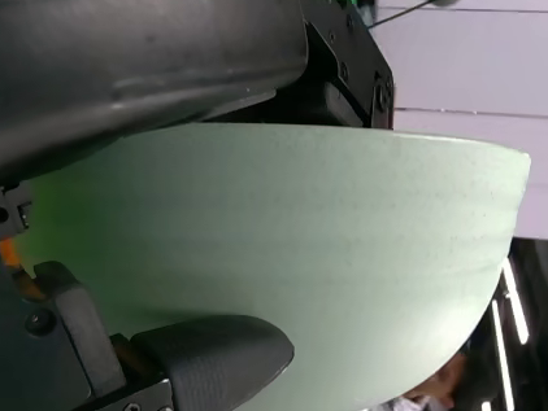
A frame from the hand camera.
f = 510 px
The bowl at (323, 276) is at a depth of 4.4 inches.
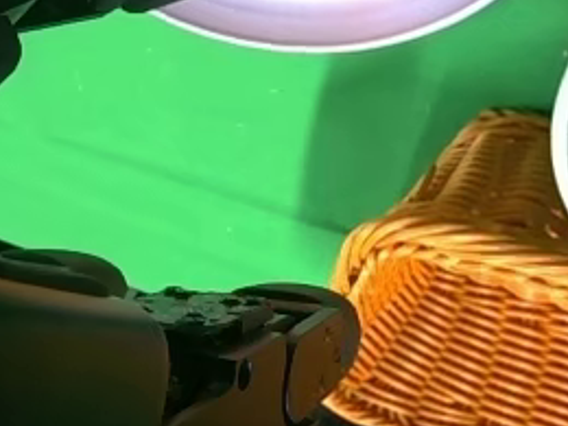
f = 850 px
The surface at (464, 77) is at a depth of 12.9 inches.
